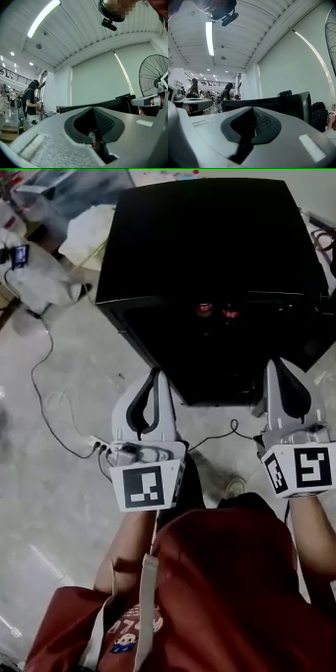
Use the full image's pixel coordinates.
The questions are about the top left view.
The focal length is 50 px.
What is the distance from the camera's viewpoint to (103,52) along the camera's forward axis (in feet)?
4.852

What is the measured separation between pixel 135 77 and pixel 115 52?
3.362 feet

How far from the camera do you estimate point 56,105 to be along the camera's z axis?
1.779 meters

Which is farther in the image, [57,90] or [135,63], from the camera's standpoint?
[57,90]

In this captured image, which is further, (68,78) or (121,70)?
(68,78)

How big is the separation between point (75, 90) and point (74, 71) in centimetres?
85.2

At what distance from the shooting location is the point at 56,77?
7.489 ft

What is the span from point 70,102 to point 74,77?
924 mm

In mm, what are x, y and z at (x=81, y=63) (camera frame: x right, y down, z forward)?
(-111, -821, 1902)

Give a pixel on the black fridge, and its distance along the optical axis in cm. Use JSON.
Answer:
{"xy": [117, 102], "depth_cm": 18.9}

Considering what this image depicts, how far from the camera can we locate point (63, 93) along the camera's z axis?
1.701 m

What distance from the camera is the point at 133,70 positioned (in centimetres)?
88.2

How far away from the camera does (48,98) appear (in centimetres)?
235.9

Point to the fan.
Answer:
[151,75]

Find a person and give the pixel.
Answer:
(30, 101)

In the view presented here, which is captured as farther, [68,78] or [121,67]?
[68,78]

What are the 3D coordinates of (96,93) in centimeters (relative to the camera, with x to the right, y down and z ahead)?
(32.6, 27.1, 128.0)

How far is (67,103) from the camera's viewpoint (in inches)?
58.61

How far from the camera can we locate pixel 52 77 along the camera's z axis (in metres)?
2.627

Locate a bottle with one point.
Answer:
[92,139]

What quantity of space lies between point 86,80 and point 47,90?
7.950 feet
